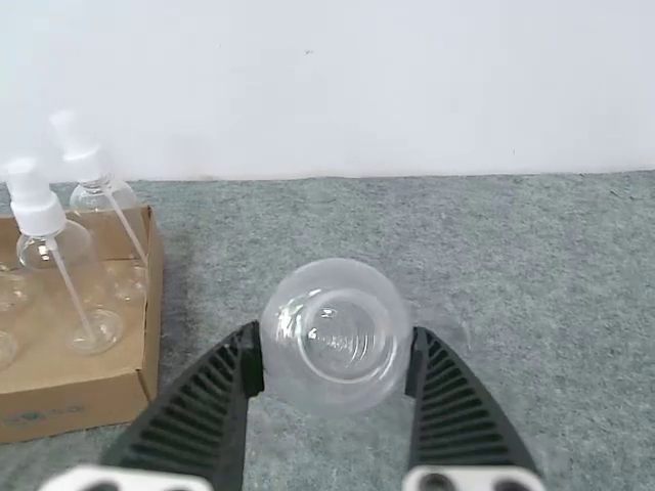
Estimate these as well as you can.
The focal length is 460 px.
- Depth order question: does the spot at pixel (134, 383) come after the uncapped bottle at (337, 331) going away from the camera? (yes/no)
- Yes.
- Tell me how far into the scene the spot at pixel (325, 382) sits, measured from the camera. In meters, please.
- 0.126 m.
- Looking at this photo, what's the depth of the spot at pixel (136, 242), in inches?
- 13.1 in.
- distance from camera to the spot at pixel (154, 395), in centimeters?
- 28.6 cm.
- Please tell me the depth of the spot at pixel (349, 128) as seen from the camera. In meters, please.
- 0.464 m.
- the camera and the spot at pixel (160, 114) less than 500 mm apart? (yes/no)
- Yes.
